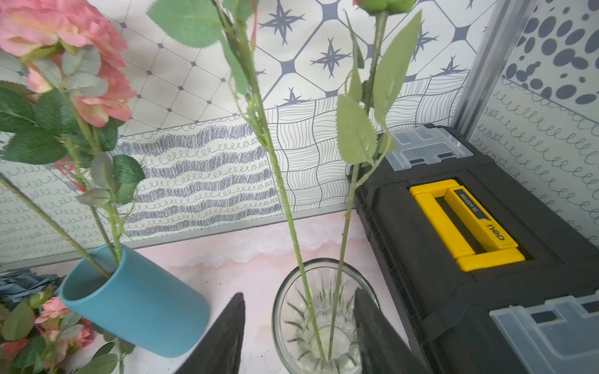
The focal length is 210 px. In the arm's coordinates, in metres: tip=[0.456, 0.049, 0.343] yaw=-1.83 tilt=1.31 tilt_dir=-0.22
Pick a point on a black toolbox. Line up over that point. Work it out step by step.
Black toolbox: pixel (446, 299)
Spot straight below the gripper: (319, 368)
Offset right in the image ≈ 0.138 m
Offset up in the image ≈ 0.054 m
Image right, in the arm's axes = (cos(yaw), sin(yaw)) = (cos(-1.83), sin(-1.83)) = (-0.256, -0.967)
Image up, in the arm's axes = (-sin(yaw), cos(yaw)) = (0.967, -0.256)
Move = offset right · image right + offset up · image up = 0.138 · (-0.256, -0.967) + 0.054 · (0.967, -0.256) = (0.017, -0.147) m
Goal = tip + move = (0.456, 0.049) + (0.017, -0.147) = (0.473, -0.098) m
Distance to move = √(0.017² + (-0.147)²) = 0.148 m
Already lined up (within 0.02 m)? 0.148 ≥ 0.02, so no
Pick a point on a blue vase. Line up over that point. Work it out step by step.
Blue vase: pixel (142, 305)
Spot straight below the gripper: (319, 368)
Offset right in the image ≈ -0.224 m
Offset up in the image ≈ 0.064 m
Image right, in the arm's axes = (cos(yaw), sin(yaw)) = (cos(-1.83), sin(-1.83)) = (-0.256, -0.967)
Image up, in the arm's axes = (-sin(yaw), cos(yaw)) = (0.967, -0.256)
Move = offset right · image right + offset up · image up = -0.224 · (-0.256, -0.967) + 0.064 · (0.967, -0.256) = (0.119, 0.200) m
Goal = tip + move = (0.456, 0.049) + (0.119, 0.200) = (0.575, 0.249) m
Distance to move = √(0.119² + 0.200²) = 0.233 m
Already lined up (within 0.02 m)? 0.233 ≥ 0.02, so no
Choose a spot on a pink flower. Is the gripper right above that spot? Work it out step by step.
Pink flower: pixel (109, 105)
Spot straight below the gripper: (319, 368)
Offset right in the image ≈ -0.177 m
Offset up in the image ≈ 0.155 m
Image right, in the arm's axes = (cos(yaw), sin(yaw)) = (cos(-1.83), sin(-1.83)) = (-0.256, -0.967)
Image up, in the arm's axes = (-sin(yaw), cos(yaw)) = (0.967, -0.256)
Move = offset right · image right + offset up · image up = -0.177 · (-0.256, -0.967) + 0.155 · (0.967, -0.256) = (0.195, 0.131) m
Goal = tip + move = (0.456, 0.049) + (0.195, 0.131) = (0.651, 0.180) m
Distance to move = √(0.195² + 0.131²) = 0.235 m
Lined up (within 0.02 m)? 0.235 ≥ 0.02, so no
